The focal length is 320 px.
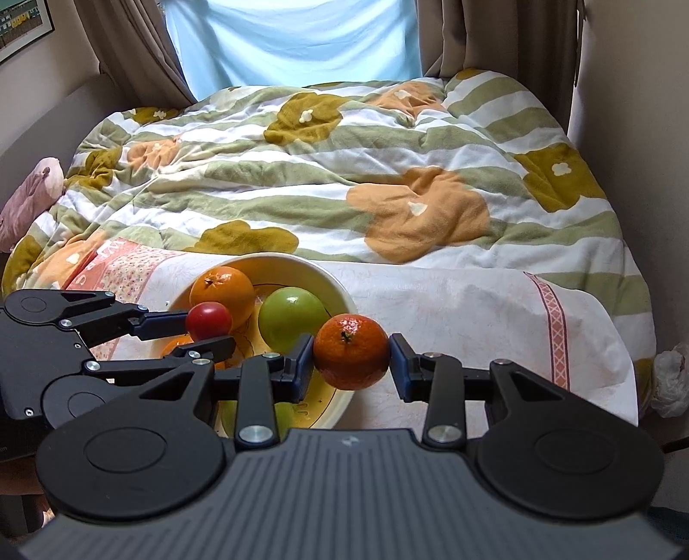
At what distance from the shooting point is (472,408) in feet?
0.680

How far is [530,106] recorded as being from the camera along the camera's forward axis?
716 mm

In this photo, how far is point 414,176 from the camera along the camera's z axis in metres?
0.671

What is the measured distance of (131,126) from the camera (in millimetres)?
1076

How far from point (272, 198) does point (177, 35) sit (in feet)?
4.166

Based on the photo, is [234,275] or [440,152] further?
[440,152]

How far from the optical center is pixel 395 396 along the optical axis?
236 millimetres

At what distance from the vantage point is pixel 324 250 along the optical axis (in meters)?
0.576

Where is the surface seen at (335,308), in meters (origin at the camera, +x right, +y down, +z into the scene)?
(-0.011, 0.036, 0.264)

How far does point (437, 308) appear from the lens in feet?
0.917

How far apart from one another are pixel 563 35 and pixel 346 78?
36.89 inches

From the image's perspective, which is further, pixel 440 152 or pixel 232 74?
pixel 232 74

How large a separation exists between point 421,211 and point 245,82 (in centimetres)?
124.3

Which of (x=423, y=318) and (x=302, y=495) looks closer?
(x=302, y=495)

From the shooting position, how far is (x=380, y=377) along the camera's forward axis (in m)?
0.127

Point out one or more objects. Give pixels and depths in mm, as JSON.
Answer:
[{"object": "orange mandarin", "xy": [351, 351], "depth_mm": 122}, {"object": "blue sheet", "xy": [293, 43], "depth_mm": 1165}, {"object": "tomato", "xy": [209, 321], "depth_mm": 196}, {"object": "striped flowered quilt", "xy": [345, 172], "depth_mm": 718}]

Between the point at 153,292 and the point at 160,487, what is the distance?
14.54 inches

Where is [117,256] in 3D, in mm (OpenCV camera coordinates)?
(-363, -13, 411)
